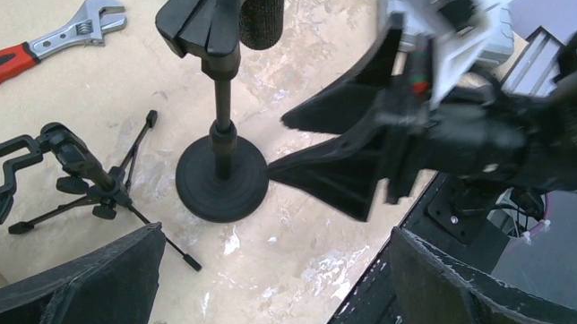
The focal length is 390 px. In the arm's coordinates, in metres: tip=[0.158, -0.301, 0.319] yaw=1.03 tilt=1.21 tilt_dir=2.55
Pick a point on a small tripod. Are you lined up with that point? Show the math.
Small tripod: pixel (106, 195)
Spot straight below the gripper: (246, 289)
Gap right in the image ≈ -0.142 m
Gap up in the image ≈ 0.079 m
Image right, in the arm's axes = (cos(yaw), sin(yaw)) = (cos(1.03), sin(1.03)) = (0.515, 0.857)
Image up, in the arm's axes = (-sin(yaw), cos(yaw)) = (-0.857, 0.515)
Move = gap right × image right + gap up × image up = -0.142 × (0.515, 0.857) + 0.079 × (-0.857, 0.515) = (-0.141, -0.081) m
Goal = tip + move = (0.158, -0.301) + (-0.141, -0.081) = (0.017, -0.382) m
Distance to move = √((-0.141)² + (-0.081)²) = 0.163 m
Lined up (within 0.02 m)? 0.163 ≥ 0.02, so no
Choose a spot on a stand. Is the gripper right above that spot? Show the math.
Stand: pixel (221, 177)
Spot straight below the gripper: (246, 289)
Gap right in the image ≈ -0.035 m
Gap up in the image ≈ 0.121 m
Image right, in the arm's axes = (cos(yaw), sin(yaw)) = (cos(1.03), sin(1.03)) = (0.515, 0.857)
Image up, in the arm's axes = (-sin(yaw), cos(yaw)) = (-0.857, 0.515)
Move = gap right × image right + gap up × image up = -0.035 × (0.515, 0.857) + 0.121 × (-0.857, 0.515) = (-0.122, 0.032) m
Goal = tip + move = (0.158, -0.301) + (-0.122, 0.032) = (0.036, -0.269) m
Distance to move = √((-0.122)² + 0.032²) = 0.126 m
Lined up (within 0.02 m)? 0.126 ≥ 0.02, so no
